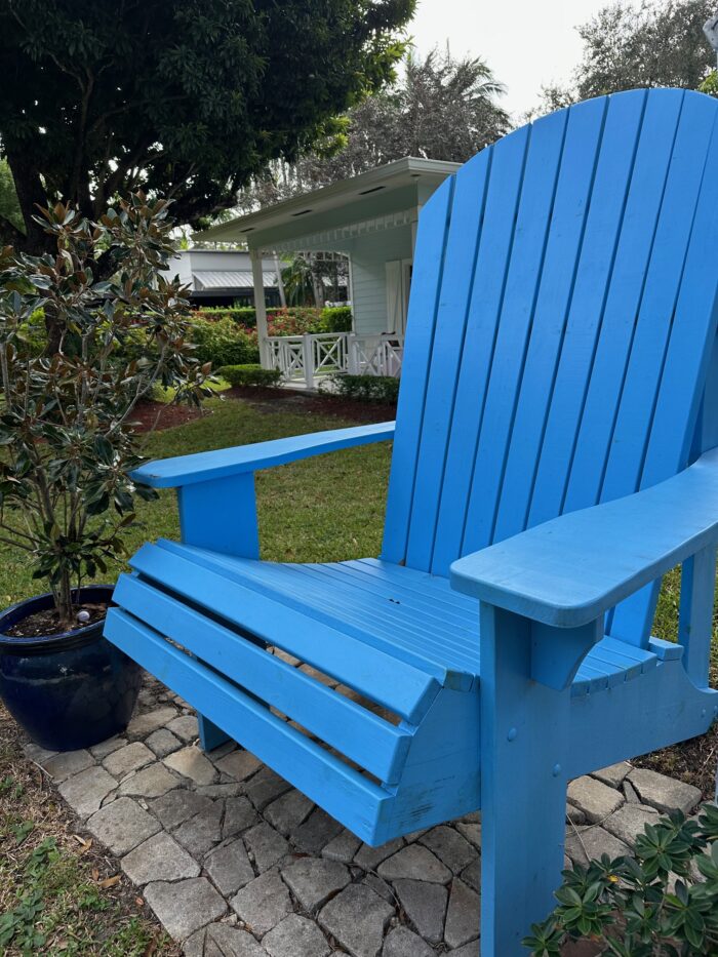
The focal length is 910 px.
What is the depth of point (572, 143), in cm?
310.8
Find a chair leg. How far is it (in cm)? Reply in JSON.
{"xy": [518, 785], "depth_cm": 219.1}
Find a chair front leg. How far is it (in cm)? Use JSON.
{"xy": [223, 534], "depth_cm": 323.1}
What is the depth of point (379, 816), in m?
2.02
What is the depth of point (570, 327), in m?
3.09
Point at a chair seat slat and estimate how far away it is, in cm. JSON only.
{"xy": [271, 680], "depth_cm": 238.1}
